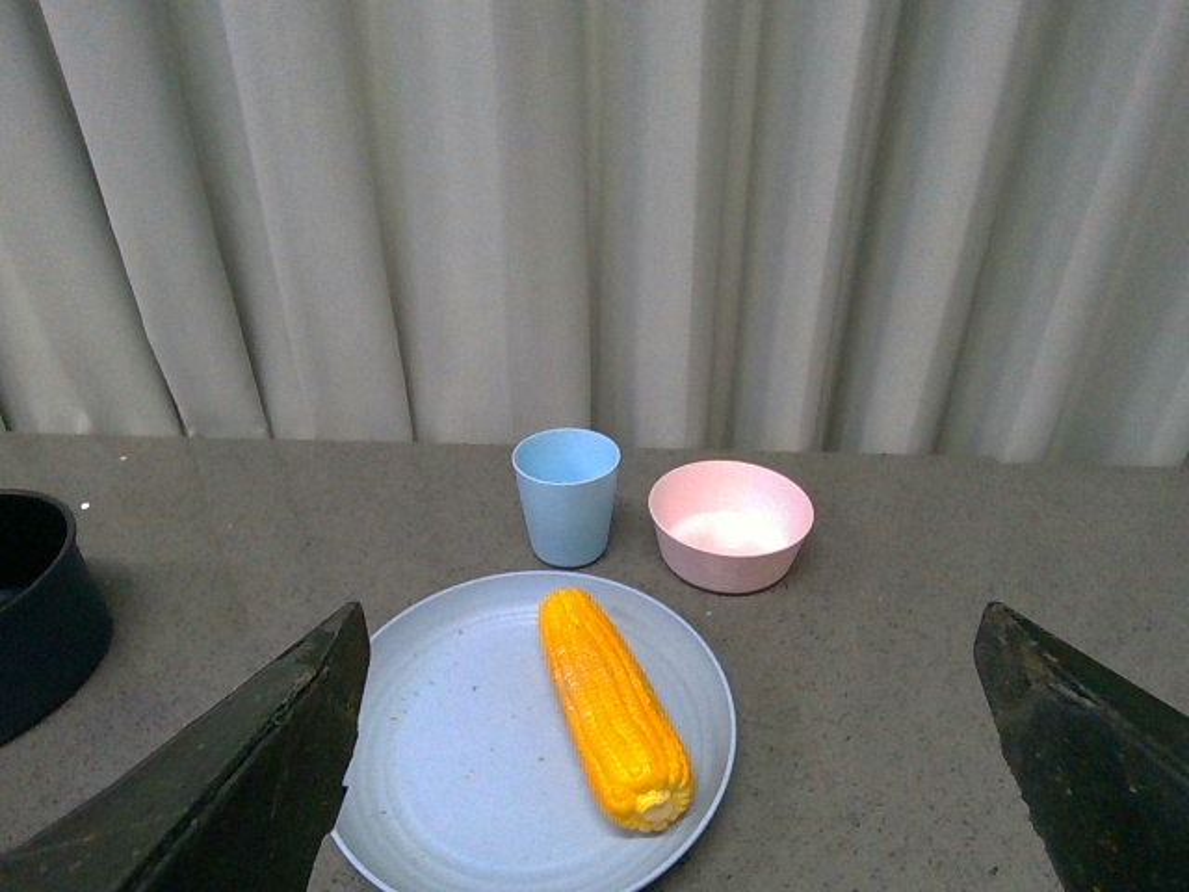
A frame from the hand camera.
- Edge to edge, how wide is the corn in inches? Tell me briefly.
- Maybe 1.9in.
